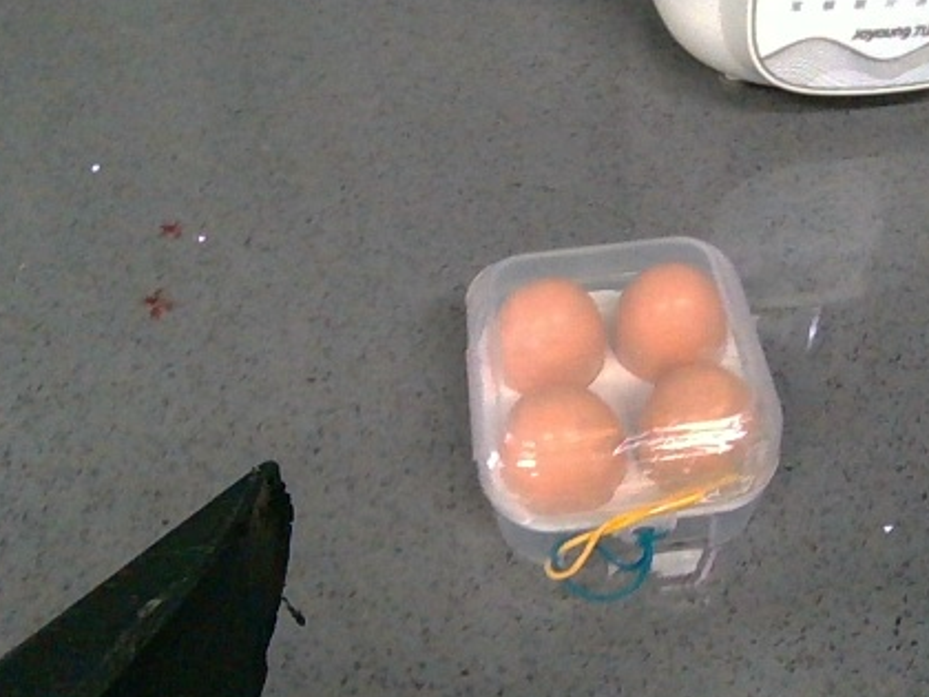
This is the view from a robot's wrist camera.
For a two-finger grasp, how wide is the egg near x=671, y=321?
a: 0.06 m
b: 0.04 m
b: 0.04 m
What's the range from the camera to the egg near x=671, y=321?
a: 0.30 m
b: 0.55 m
a: 0.30 m
